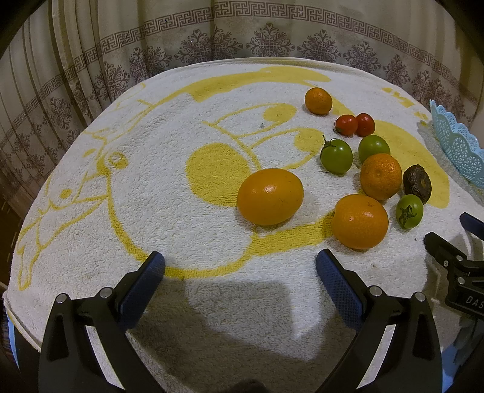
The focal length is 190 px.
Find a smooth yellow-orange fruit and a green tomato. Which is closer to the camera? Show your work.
Smooth yellow-orange fruit: pixel (269, 197), depth ≈ 10.6 cm
Green tomato: pixel (372, 145), depth ≈ 13.3 cm
Depths: 10.6 < 13.3
Closer: smooth yellow-orange fruit
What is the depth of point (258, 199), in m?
0.11
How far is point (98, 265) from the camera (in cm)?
10.7
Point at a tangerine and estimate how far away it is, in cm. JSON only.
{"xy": [380, 173], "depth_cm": 11.2}
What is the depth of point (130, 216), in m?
0.13
